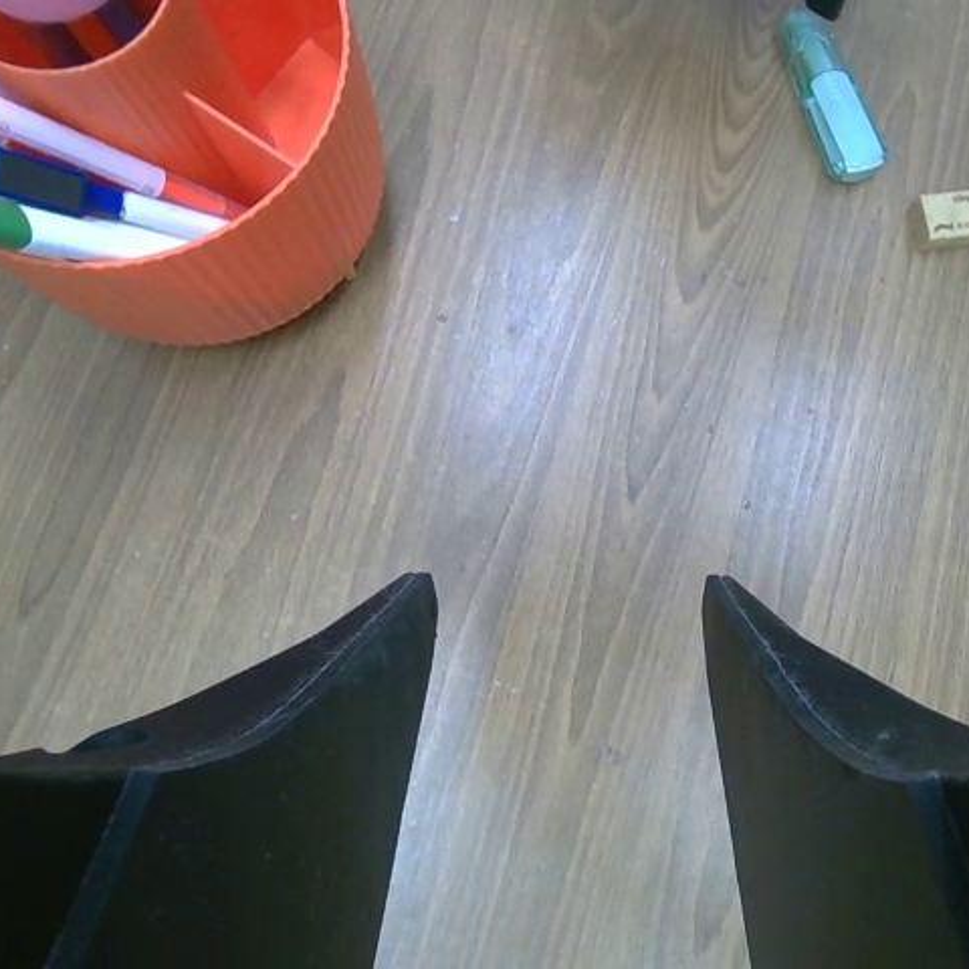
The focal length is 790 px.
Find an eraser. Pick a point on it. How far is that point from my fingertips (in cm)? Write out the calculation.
Where the fingertips would meet: at (566, 594), depth ≈ 14.9 cm
Eraser: at (947, 221), depth ≈ 34.9 cm
Forward = object depth - fingertip depth = 34.9 - 14.9 = 20.0 cm
Right of the fingertips ≈ 16.1 cm
Down from the fingertips ≈ -14.0 cm
Distance = √(forward² + right² + down²) = √(20.0² + 16.1² + (-14.0)²) = 29.2 cm
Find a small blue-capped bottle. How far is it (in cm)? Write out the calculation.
Pixel: (848, 140)
Opposite edges: (803, 107), (855, 84)
Size in pixels = √((855 - 803)² + (107 - 84)²) = 57 px
Physical size ≈ 2.5 cm
Distance = focal length × physical size / size in pixels = 790 × 2.5 / 57 = 34.6 cm
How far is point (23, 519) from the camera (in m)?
0.305
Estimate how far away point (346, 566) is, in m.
0.313
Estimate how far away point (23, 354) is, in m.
0.315
